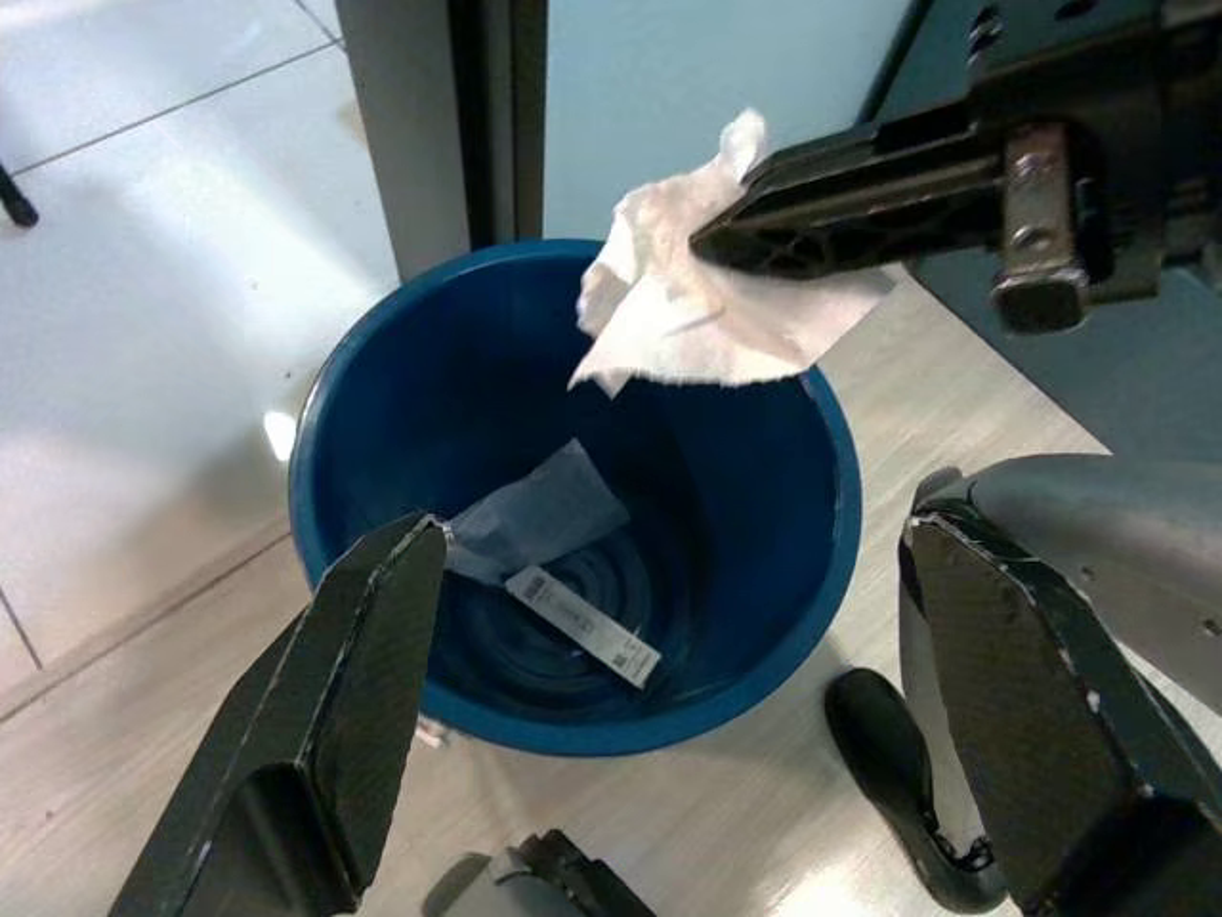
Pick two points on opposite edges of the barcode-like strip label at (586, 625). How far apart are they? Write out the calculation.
True size ≈ 12.9 cm
Opposite edges: (517, 573), (650, 673)
Size in the image = sqrt((650 - 517)^2 + (673 - 573)^2) = 166 px
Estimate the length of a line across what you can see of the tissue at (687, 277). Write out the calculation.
True size ≈ 6.0 cm
Opposite edges: (624, 195), (766, 380)
Size in the image = sqrt((766 - 624)^2 + (380 - 195)^2) = 233 px
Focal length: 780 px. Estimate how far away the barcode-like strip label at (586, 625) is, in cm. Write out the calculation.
Depth = focal length * true size / size in the image = 780 * 12.9 / 166 = 60.6 cm
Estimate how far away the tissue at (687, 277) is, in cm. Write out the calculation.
Depth = focal length * true size / size in the image = 780 * 6.0 / 233 = 20.1 cm
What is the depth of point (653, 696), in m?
0.555
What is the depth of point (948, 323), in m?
0.850
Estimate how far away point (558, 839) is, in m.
0.310
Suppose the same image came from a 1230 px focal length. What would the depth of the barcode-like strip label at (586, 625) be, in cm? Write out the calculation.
Depth = focal length * true size / size in the image = 1230 * 12.9 / 166 = 95.6 cm
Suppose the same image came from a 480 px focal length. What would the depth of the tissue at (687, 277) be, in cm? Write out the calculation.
Depth = focal length * true size / size in the image = 480 * 6.0 / 233 = 12.4 cm
